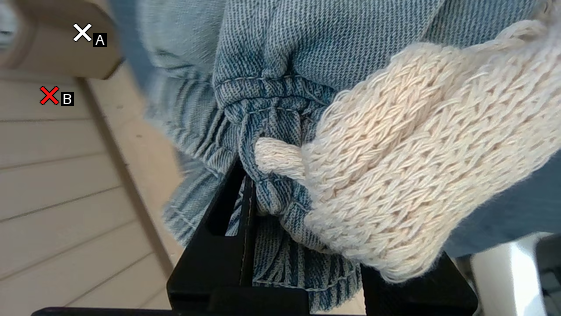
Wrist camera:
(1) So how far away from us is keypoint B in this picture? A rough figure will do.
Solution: roughly 998 mm
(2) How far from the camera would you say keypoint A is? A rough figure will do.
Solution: roughly 880 mm
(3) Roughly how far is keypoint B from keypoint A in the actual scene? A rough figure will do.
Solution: roughly 289 mm
